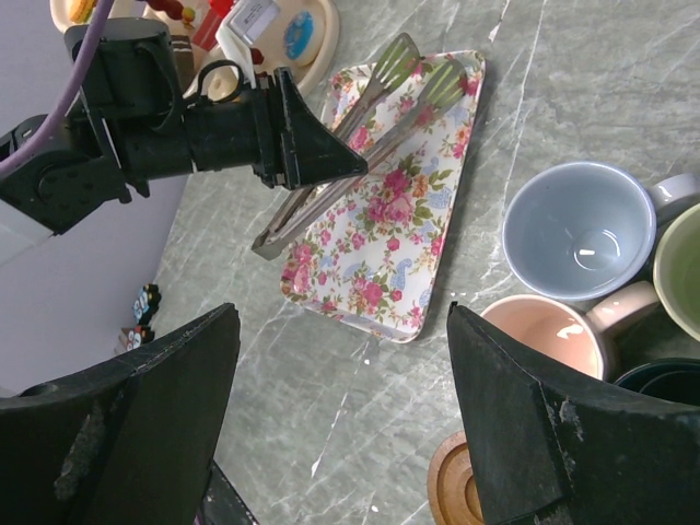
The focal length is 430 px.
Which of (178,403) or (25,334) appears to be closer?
(178,403)

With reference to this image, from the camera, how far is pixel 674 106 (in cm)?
31.6

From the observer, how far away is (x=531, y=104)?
38.7 centimetres

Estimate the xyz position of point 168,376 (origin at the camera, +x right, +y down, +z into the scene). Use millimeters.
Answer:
(-42, 26, 94)

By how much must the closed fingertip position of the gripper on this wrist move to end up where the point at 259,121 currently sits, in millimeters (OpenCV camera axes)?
(-75, -131, 200)

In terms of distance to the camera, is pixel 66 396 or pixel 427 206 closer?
pixel 66 396

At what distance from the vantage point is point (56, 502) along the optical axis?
6.4 cm

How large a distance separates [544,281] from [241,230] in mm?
478

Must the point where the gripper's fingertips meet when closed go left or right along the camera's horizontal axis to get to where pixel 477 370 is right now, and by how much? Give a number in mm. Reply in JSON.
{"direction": "right", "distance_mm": 36}

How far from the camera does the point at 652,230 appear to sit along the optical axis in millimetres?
232

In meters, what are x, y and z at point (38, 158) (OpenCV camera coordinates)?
(-0.220, -0.070, 0.293)

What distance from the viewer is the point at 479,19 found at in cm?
43.6

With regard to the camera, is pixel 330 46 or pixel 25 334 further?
pixel 25 334

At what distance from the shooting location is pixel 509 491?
0.287ft

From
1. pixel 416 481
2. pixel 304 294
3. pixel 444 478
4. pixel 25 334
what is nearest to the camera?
pixel 444 478

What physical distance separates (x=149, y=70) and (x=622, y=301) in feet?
1.122

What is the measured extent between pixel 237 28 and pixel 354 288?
273mm

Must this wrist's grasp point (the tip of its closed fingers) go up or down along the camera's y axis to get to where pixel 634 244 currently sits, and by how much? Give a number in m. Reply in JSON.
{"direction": "up", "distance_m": 0.029}

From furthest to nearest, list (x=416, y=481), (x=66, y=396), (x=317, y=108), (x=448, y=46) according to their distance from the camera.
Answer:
(x=317, y=108) → (x=448, y=46) → (x=416, y=481) → (x=66, y=396)

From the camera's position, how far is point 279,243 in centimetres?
43.4

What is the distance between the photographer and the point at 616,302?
250 millimetres

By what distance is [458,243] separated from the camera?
41.2cm

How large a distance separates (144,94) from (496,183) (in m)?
0.298

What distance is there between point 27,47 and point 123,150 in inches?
17.98

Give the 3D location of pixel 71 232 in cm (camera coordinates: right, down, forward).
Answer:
(-48.3, -4.7, 71.8)

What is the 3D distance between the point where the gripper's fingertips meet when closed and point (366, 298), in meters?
0.320

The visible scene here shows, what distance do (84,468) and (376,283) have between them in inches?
15.76
